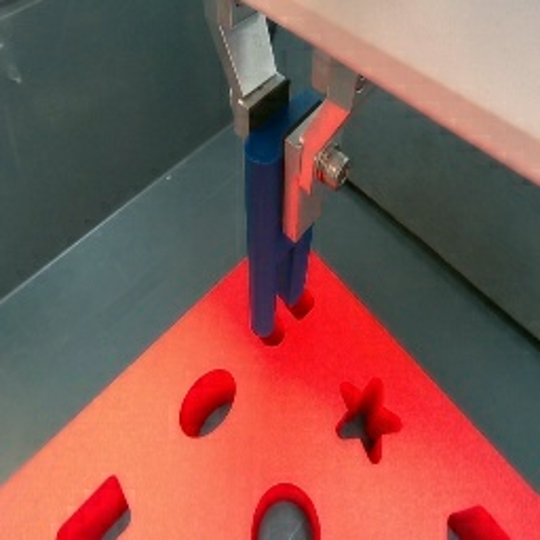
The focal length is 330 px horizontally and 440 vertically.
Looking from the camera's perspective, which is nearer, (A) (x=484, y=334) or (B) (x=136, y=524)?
(B) (x=136, y=524)

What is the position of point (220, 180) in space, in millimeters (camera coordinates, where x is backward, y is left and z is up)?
(-356, 47, 73)

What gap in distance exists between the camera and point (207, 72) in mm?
356

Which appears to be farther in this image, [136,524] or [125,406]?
[125,406]

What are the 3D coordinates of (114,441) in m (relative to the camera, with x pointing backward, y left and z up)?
(-0.191, 0.087, -0.076)

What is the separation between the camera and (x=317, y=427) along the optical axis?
190mm

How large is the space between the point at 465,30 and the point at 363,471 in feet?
0.545

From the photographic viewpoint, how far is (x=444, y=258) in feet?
0.939

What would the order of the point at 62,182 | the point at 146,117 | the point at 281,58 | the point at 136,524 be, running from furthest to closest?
the point at 281,58, the point at 146,117, the point at 62,182, the point at 136,524

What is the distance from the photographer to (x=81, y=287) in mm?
302

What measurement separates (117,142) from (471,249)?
33.1 cm

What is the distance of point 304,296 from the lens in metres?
0.237

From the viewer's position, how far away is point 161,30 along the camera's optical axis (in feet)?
1.017

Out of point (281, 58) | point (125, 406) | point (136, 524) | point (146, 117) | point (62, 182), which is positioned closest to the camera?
point (136, 524)

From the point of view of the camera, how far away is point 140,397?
202 millimetres

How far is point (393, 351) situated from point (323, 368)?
0.046 m

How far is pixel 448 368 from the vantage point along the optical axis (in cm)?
25.2

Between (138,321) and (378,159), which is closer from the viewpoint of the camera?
(138,321)

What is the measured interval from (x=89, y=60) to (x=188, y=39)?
9.7 cm

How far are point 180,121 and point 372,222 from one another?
0.217 meters

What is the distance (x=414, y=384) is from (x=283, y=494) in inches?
3.66

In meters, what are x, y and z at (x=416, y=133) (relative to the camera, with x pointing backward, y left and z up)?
(-0.296, -0.138, 0.092)

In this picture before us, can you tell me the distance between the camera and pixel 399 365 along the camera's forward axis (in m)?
0.204
